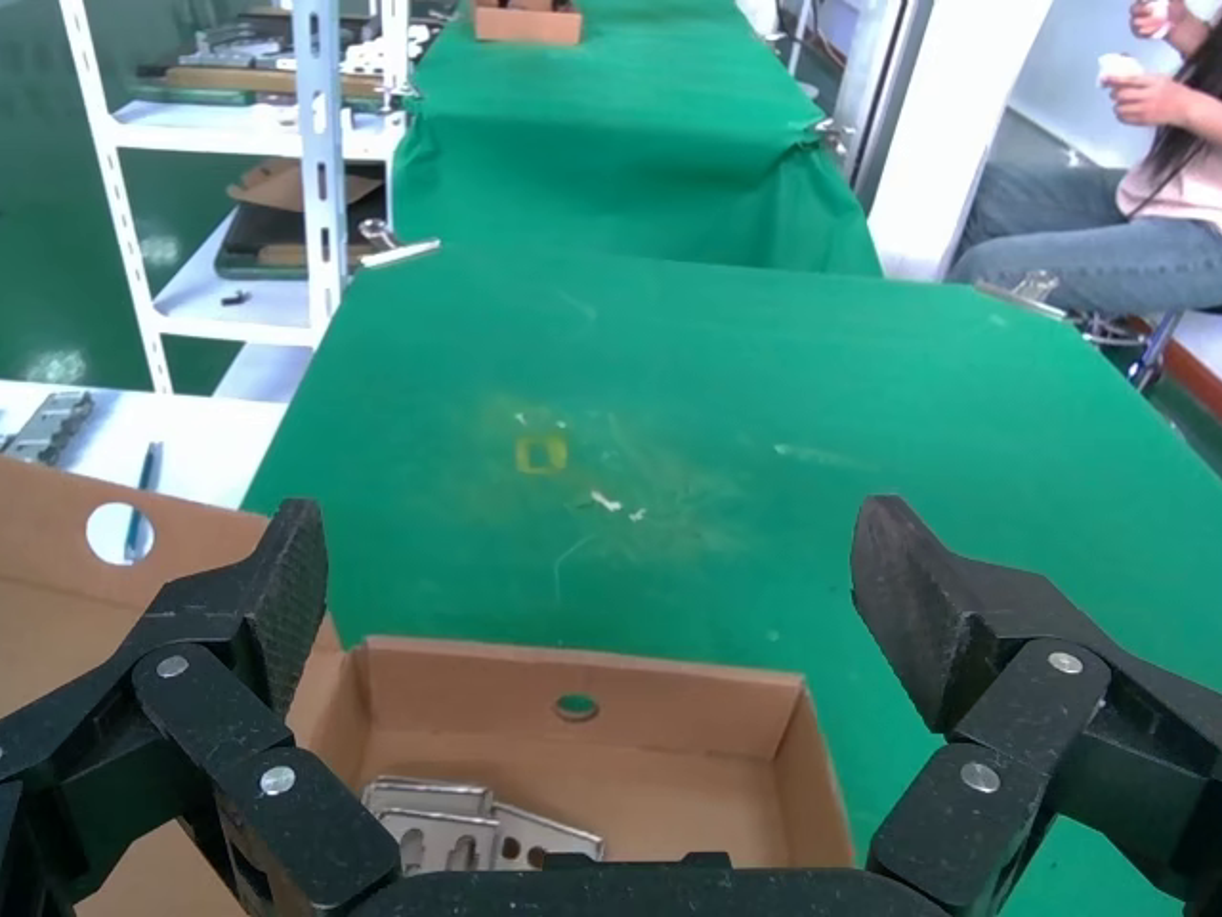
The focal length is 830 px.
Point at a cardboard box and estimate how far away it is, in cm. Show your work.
Location: (686, 772)
Opposite edges: (567, 822), (584, 654)
Apparent size = √((584 − 567)² + (822 − 654)²) = 169 px
Real size ≈ 6.7 cm
Depth = focal length × real size ÷ apparent size = 830 × 6.7 ÷ 169 = 32.9 cm
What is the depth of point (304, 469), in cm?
47.9
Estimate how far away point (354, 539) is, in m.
0.439
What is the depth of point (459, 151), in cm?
113.9
